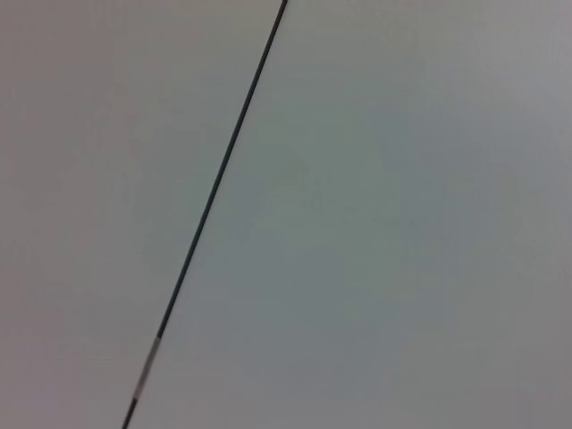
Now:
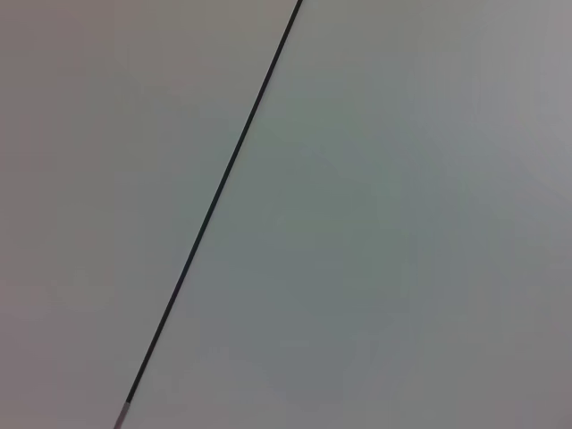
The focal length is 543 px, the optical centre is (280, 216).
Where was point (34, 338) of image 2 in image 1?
[61, 276]
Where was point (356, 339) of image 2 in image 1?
[389, 271]
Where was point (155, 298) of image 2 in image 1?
[179, 233]
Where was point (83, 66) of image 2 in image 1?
out of view
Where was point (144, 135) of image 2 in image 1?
[159, 67]
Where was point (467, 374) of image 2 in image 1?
[510, 304]
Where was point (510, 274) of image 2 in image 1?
[556, 199]
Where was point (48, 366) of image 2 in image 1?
[77, 304]
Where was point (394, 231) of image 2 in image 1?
[427, 158]
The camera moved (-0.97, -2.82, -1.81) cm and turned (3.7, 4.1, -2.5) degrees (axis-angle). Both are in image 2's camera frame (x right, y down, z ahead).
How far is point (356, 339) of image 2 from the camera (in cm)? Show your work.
Same point in image 1: (389, 271)
Lens distortion: small
Corrected for the turn = (389, 271) rotated by (-3.7, -4.1, 2.5) degrees = (347, 310)
Parallax in y = 310 − 339 = -29 px
Pixels from centre = 310 − 216 = 94 px
Depth = (focal length × move down − pixels from centre × move ahead) / parallax = (543 × (-2.82) − 94 × (-1.81)) / (-29) = (-1531.26 − (-170.14)) / (-29) = -1361.12 / (-29) = 46.9 cm
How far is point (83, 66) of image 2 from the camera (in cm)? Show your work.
Same point in image 1: out of view, so can't triangulate
Depth by eye ≈ 44.8 cm
